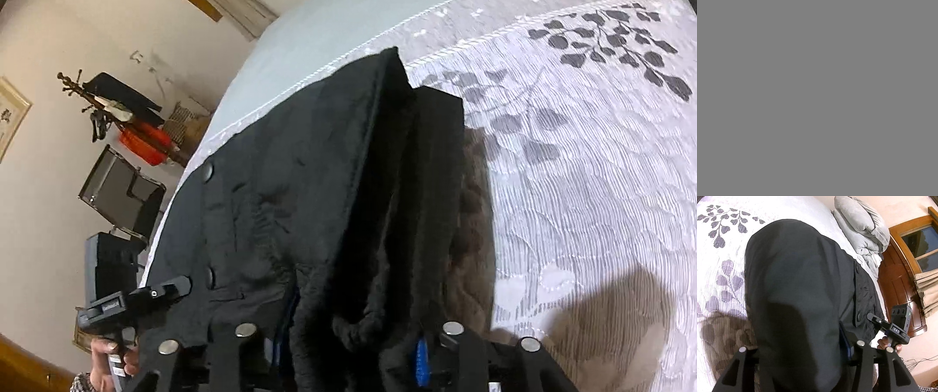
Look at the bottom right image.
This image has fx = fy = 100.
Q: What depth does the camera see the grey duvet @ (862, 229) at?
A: 69.1 centimeters
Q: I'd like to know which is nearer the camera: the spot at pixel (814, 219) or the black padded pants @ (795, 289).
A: the black padded pants @ (795, 289)
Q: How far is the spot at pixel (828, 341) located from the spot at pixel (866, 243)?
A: 98.3 centimeters
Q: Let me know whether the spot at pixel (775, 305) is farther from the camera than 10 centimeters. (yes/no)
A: no
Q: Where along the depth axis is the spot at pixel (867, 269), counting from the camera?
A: 85.1 centimeters
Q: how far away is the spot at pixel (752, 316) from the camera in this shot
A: 7.7 centimeters
